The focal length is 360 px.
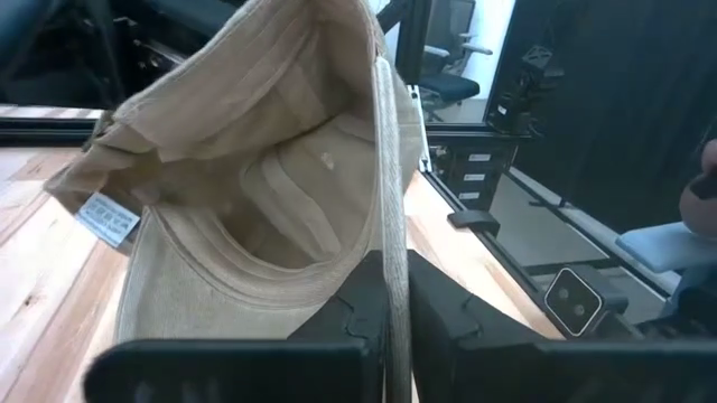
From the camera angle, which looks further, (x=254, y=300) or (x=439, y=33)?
(x=439, y=33)

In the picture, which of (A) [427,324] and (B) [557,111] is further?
(B) [557,111]

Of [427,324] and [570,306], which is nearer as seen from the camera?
[427,324]

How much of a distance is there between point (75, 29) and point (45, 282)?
0.252 meters

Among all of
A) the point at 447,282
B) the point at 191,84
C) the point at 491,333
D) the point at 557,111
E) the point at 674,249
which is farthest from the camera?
the point at 557,111

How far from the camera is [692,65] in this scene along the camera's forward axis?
1.526m

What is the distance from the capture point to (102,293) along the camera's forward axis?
0.296m

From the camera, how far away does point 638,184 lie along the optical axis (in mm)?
1804

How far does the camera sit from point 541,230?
6.605 ft

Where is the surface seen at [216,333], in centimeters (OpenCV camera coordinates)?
(-6.3, 5.6, 15.8)

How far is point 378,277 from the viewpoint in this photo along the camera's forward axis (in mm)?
85

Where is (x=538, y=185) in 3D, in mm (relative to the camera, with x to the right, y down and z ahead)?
(1193, -132, 2427)

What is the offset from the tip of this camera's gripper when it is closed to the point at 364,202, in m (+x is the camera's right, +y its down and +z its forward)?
(-0.008, -0.020, 0.052)

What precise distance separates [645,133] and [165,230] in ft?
7.163

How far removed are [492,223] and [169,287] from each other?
368mm

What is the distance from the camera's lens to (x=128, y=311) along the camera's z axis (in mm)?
166

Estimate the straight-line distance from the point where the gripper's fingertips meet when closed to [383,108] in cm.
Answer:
4.7

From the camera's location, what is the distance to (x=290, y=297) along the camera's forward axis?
15.9 cm

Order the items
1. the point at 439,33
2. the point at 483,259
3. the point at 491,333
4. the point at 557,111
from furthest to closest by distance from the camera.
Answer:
1. the point at 439,33
2. the point at 557,111
3. the point at 483,259
4. the point at 491,333

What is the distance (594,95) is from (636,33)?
0.341 m

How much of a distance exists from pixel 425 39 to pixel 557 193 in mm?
2089

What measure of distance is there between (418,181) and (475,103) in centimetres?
252.3

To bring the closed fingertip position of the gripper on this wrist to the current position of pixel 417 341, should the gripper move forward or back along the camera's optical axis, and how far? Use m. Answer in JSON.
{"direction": "back", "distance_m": 0.027}

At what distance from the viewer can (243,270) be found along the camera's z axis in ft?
0.557

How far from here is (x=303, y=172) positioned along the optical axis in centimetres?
17.4

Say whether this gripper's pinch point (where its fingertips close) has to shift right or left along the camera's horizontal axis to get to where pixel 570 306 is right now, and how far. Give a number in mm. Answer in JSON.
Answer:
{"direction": "right", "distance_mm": 162}

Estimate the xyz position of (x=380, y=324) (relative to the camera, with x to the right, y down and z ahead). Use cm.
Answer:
(0.3, 2.1, 6.4)
